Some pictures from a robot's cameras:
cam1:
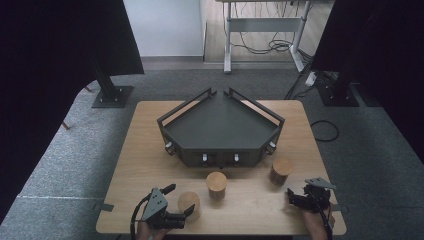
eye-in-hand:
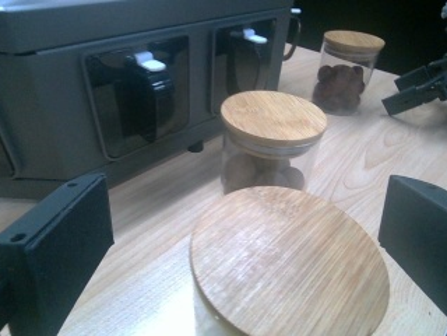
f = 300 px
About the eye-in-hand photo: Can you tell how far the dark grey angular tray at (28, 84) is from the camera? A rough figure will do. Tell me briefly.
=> About 148 mm.
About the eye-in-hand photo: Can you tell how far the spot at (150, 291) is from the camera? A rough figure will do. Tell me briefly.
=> Close to 156 mm.
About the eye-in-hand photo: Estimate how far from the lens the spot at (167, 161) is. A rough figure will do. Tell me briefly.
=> About 243 mm.
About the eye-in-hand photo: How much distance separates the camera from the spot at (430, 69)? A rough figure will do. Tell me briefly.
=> Maybe 359 mm.
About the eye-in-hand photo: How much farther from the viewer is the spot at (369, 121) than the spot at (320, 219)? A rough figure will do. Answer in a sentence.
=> It's 233 mm farther away.
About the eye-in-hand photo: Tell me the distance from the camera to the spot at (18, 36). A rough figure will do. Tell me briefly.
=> 137 mm from the camera.
